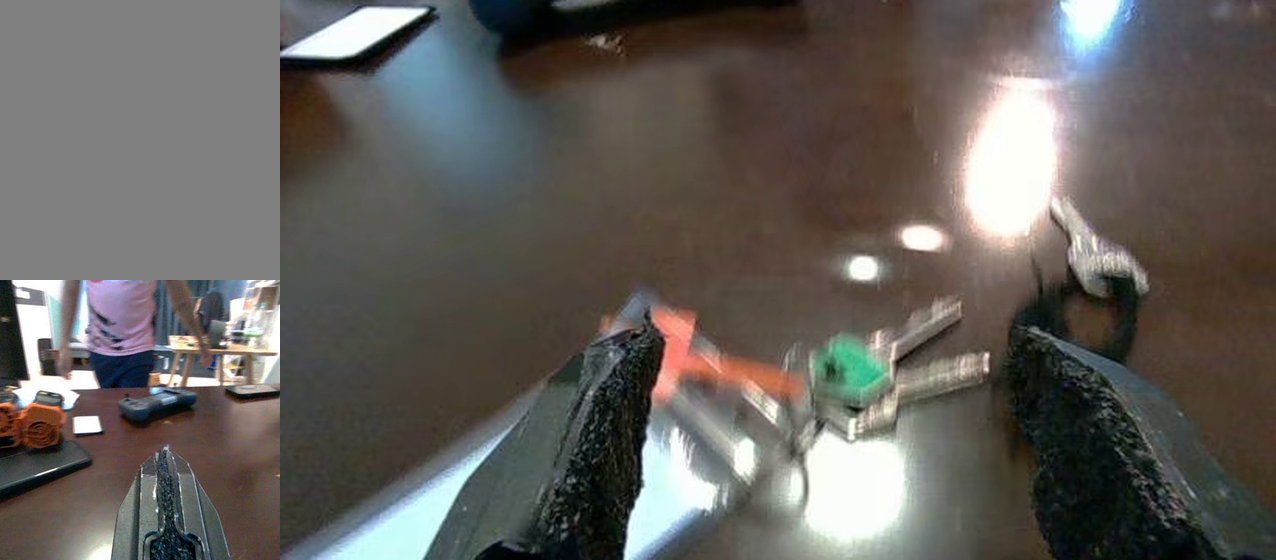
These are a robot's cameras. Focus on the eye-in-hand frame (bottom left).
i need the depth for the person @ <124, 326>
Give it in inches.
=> 35.6 inches
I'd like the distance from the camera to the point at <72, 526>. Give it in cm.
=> 26.4 centimetres
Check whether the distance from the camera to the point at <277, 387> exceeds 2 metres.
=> no
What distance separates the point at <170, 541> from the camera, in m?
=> 0.067 metres
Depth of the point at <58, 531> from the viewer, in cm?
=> 25.6 centimetres
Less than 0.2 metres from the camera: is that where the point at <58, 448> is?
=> no
